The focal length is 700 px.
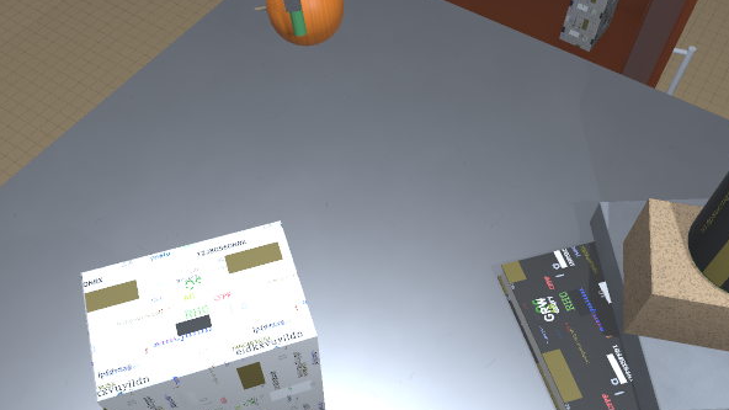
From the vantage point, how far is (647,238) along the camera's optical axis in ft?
1.431

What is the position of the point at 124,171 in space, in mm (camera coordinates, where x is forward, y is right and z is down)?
(584, -198, -27)

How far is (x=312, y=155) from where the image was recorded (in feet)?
1.952

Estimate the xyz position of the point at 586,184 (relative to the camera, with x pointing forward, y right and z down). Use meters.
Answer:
(0.580, 0.184, -0.017)

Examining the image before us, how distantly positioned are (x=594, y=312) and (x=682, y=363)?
0.230ft

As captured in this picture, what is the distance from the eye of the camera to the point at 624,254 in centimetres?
48.0

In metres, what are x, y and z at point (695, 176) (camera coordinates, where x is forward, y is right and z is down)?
(0.585, 0.277, -0.024)

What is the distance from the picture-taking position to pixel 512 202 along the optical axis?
0.568 m

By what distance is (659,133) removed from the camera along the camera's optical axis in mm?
613

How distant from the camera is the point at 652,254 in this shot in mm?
422

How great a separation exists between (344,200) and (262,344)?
0.279 m

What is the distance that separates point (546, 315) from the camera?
48.9cm

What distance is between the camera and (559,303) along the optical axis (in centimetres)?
49.5

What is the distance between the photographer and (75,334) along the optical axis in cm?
49.8
